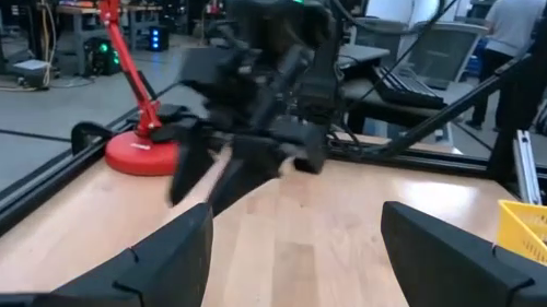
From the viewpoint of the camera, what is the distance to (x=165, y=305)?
6.8cm

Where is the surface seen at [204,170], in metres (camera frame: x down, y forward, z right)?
(0.018, 0.352, -0.069)

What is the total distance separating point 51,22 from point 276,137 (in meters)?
4.32

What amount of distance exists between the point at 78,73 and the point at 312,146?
4.49 metres

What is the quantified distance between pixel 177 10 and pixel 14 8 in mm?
1895

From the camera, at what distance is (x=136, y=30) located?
4.65m

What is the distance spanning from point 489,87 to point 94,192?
2.202 ft

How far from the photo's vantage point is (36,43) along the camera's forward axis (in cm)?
373.3

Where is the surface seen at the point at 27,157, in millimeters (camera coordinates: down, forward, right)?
(29, 2179, -1554)

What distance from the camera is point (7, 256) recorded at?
35.0 cm

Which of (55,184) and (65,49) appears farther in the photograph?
(65,49)

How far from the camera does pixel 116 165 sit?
541mm

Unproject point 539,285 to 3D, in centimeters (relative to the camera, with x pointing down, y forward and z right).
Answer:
(2.2, 5.9, 4.4)

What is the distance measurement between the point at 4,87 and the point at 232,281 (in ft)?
13.46

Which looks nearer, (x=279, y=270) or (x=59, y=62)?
(x=279, y=270)

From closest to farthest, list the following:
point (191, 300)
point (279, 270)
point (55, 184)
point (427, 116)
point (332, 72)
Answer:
point (191, 300) → point (279, 270) → point (55, 184) → point (332, 72) → point (427, 116)

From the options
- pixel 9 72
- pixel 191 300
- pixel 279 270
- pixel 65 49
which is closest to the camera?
pixel 191 300

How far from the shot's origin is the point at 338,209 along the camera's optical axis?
0.52m

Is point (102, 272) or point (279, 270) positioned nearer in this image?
point (102, 272)

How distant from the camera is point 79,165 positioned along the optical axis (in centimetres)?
51.8

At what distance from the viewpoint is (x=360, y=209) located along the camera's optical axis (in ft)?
1.74

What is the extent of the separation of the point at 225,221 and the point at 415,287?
38.6 centimetres

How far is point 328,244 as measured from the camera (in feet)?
1.45
